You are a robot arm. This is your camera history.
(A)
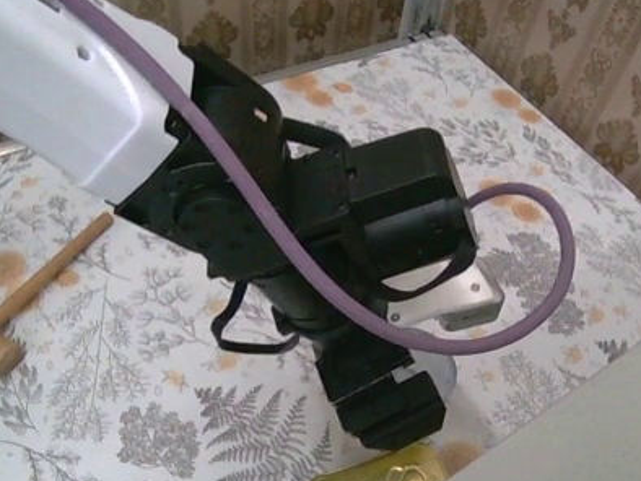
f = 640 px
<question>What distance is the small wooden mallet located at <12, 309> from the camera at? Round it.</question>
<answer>55cm</answer>
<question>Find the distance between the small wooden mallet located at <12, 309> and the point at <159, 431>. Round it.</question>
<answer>17cm</answer>
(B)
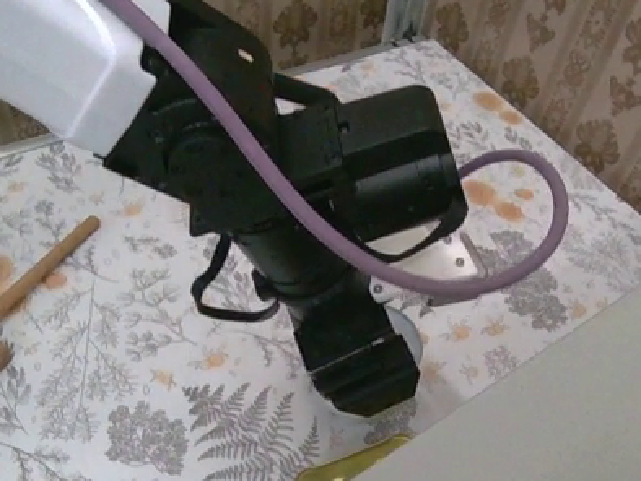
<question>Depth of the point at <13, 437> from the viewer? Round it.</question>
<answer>49cm</answer>
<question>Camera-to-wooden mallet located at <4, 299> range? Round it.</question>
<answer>56cm</answer>
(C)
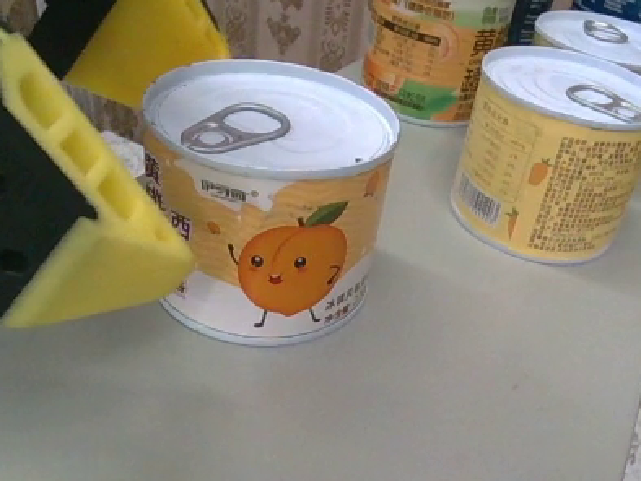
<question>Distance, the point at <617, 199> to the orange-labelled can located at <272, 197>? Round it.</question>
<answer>15cm</answer>
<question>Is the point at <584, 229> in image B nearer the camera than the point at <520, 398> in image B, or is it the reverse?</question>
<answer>The point at <520, 398> in image B</answer>
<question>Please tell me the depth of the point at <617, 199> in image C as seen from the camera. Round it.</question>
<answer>24cm</answer>
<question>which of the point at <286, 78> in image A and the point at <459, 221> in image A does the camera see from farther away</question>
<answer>The point at <286, 78> in image A</answer>
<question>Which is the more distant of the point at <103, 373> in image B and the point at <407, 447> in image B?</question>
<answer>The point at <103, 373> in image B</answer>
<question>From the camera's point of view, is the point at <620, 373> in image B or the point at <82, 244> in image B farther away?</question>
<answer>The point at <82, 244> in image B</answer>
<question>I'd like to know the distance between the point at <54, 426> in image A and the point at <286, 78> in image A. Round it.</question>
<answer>49cm</answer>
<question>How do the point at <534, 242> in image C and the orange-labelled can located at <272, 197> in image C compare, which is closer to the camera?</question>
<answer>The orange-labelled can located at <272, 197> in image C</answer>
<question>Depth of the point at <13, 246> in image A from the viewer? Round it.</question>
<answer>61cm</answer>
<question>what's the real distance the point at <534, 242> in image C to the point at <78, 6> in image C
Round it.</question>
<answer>18cm</answer>
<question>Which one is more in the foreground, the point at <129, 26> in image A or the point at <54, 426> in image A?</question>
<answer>The point at <129, 26> in image A</answer>
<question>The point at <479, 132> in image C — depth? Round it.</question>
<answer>25cm</answer>
